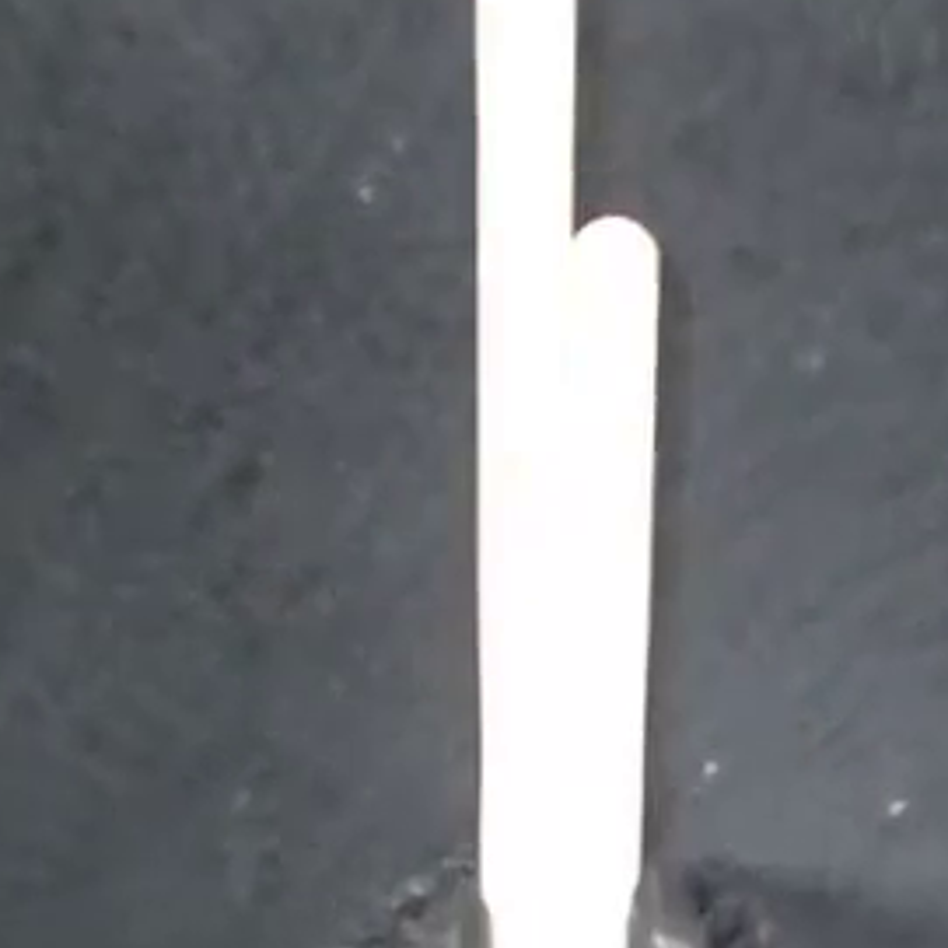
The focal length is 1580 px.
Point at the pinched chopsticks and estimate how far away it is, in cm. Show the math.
Pixel: (561, 592)
Opposite edges: (480, 731), (645, 731)
Span in pixels = 645 - 480 = 165 px
Real span ≈ 1.2 cm
Depth = focal length * real span / span in pixels = 1580 * 1.2 / 165 = 11.5 cm
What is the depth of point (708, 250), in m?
0.106
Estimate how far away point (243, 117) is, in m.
0.102
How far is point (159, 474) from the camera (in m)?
0.110
